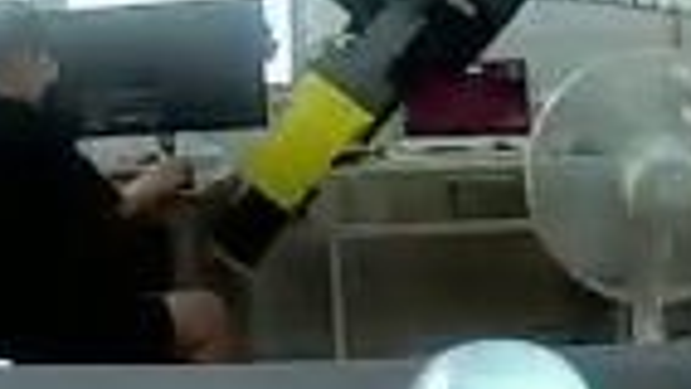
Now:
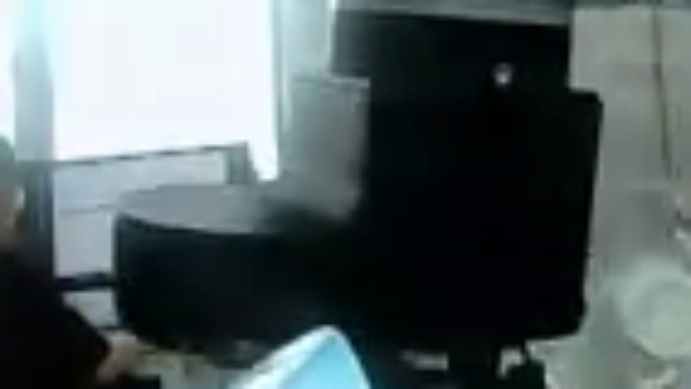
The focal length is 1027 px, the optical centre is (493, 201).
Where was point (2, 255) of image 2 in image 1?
[20, 112]
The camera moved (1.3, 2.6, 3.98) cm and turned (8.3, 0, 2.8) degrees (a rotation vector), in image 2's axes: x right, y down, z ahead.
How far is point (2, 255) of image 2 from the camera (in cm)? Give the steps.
Same point in image 1: (20, 112)
Lens distortion: too large to triangulate
Depth by eye ≈ 171.4 cm
